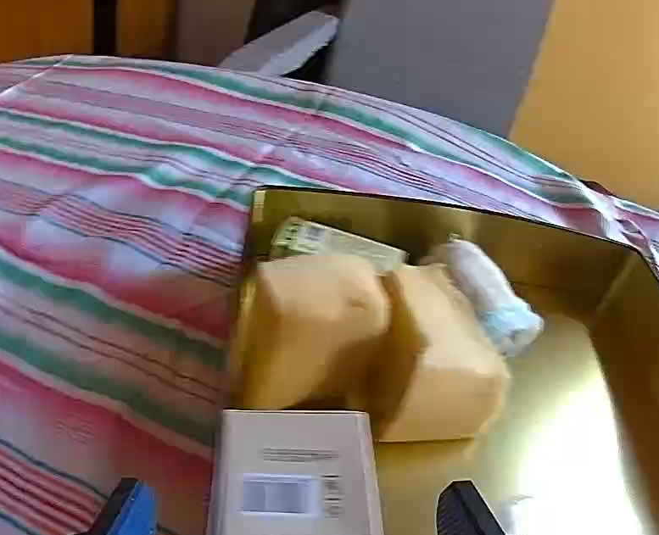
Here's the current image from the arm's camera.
- distance camera the spot at pixel <435, 192>
Measure in centimeters. Roughly is fine.
- 43 cm.
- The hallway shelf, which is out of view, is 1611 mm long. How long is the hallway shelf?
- 1611 mm
- Need the closer of the spot at pixel <340, 126> and the spot at pixel <397, 223> to the camera.
- The spot at pixel <397, 223>.
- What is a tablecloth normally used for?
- Covering and protecting a table
- How much further from the lens than the point at <280, 495> is the spot at pixel <425, 448>? Measure in centimeters. Roughly is fine.
- 8 cm.
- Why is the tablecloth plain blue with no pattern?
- The tablecloth isn't plain blue; it has stripes in pink, green, white and other colours.
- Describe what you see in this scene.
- A shiny gold-coloured open container sits on a striped cloth and holds several items, including tan blocky objects, a pale box with a printed label and a whitish roll-shaped item. The tips of a gripper show at the bottom edge, and there are grey and orange-yellow surfaces in the background.
- How far is the white roll at <494, 289> from where the picture was taken? Measure in centimeters. Roughly is fine.
- 28 cm.
